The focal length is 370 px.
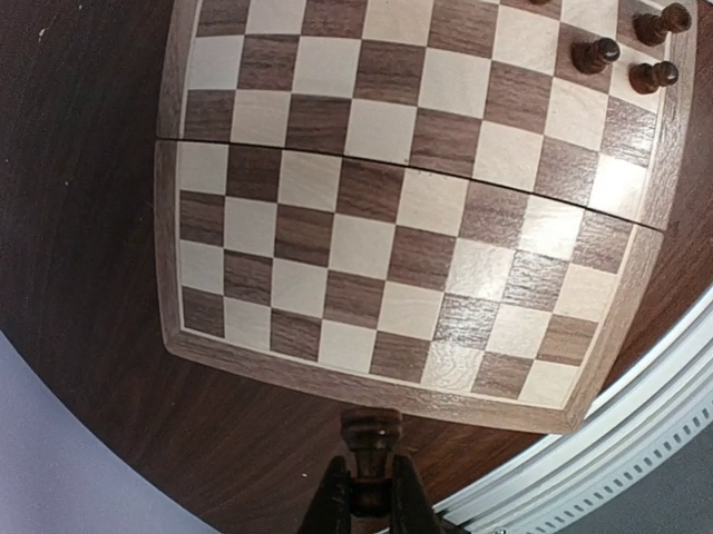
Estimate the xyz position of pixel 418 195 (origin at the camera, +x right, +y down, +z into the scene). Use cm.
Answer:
(2.4, -3.9, 17.4)

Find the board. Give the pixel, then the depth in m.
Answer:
[171,256], 0.207 m

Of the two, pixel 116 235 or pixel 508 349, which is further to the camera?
pixel 116 235

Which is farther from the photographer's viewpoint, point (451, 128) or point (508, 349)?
point (508, 349)

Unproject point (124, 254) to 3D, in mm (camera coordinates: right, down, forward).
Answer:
(-183, -18, 242)

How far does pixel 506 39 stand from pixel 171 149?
18.4 cm

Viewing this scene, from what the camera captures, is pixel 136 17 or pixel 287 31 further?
pixel 136 17

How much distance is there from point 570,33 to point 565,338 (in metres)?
0.160

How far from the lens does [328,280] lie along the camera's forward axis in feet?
0.646

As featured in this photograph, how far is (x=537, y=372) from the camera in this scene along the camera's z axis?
0.197 m

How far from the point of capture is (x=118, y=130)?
0.210 m

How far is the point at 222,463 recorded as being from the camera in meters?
0.306

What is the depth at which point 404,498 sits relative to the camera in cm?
7.0

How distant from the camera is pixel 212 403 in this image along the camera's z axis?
27.7 centimetres

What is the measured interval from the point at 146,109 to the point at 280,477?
12.36 inches

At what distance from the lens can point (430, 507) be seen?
67mm

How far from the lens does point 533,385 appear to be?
201 mm

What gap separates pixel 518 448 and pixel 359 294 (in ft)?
0.583
